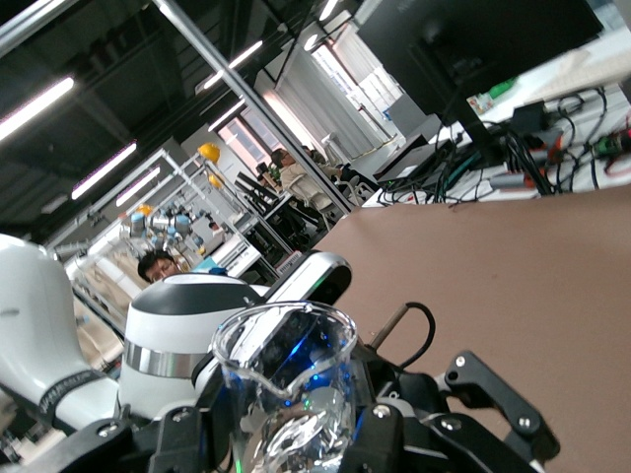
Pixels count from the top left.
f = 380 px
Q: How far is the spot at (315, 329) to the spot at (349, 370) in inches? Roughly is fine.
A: I get 1 inch.
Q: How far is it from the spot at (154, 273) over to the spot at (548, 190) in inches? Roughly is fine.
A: 72 inches
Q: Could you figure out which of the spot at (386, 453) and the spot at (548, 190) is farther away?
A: The spot at (548, 190), it's more distant.
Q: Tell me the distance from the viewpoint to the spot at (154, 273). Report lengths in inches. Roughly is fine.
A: Looks like 77 inches.
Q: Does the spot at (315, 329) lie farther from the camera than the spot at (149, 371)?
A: No.
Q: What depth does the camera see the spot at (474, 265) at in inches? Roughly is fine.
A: 24 inches, roughly.
